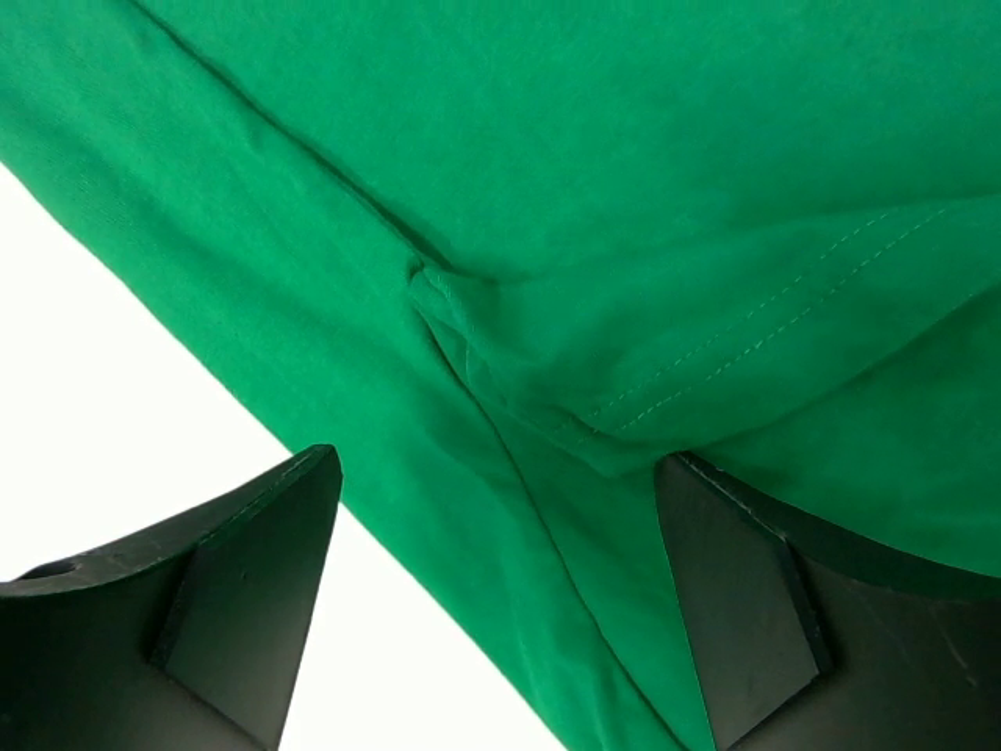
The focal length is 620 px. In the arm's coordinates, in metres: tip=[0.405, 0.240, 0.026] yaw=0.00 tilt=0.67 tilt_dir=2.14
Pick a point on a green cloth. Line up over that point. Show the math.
Green cloth: at (516, 251)
Spot straight below the gripper: (520, 434)
Error right in the image ≈ -0.002 m
Error up in the image ≈ 0.047 m
Image right, in the arm's axes = (cos(yaw), sin(yaw)) = (cos(0.00), sin(0.00)) = (1.000, 0.000)
Image up, in the arm's axes = (-sin(yaw), cos(yaw)) = (0.000, 1.000)
Move = error right × image right + error up × image up = -0.002 × (1.000, 0.000) + 0.047 × (0.000, 1.000) = (-0.002, 0.047) m
Goal = tip + move = (0.405, 0.240) + (-0.002, 0.047) = (0.403, 0.287) m
Distance to move = √((-0.002)² + 0.047²) = 0.047 m
Lined up before moving (within 0.02 m)? 0.047 ≥ 0.02, so no
